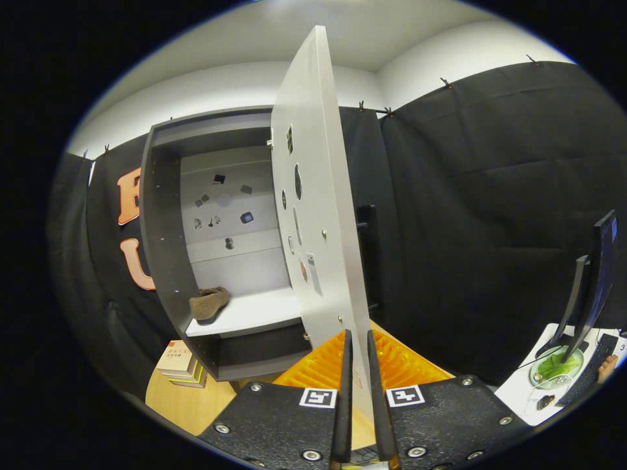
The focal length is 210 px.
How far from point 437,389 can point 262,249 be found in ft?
2.481

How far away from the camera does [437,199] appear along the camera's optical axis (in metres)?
0.969

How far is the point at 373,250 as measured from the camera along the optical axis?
1.126 m

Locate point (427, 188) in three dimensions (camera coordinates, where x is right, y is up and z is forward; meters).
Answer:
(0.613, 0.301, 1.033)

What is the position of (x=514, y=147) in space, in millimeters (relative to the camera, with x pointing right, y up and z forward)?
(797, 450, 514)

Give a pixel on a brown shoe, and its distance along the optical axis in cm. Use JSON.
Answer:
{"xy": [208, 302], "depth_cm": 49.3}

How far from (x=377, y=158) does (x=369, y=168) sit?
0.103 metres

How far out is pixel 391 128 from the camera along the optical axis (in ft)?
3.752

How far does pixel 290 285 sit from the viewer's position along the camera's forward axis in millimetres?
778

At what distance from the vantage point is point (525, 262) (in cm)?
55.5

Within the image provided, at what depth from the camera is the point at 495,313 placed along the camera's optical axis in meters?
0.683

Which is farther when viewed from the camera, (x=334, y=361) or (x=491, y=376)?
(x=491, y=376)

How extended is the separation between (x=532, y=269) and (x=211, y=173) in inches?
54.16

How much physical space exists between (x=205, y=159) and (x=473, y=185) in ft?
3.818

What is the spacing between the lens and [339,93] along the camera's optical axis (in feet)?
4.130

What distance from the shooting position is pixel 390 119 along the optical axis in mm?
1140

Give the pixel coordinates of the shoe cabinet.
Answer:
[169, 215]

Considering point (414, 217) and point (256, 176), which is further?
point (414, 217)
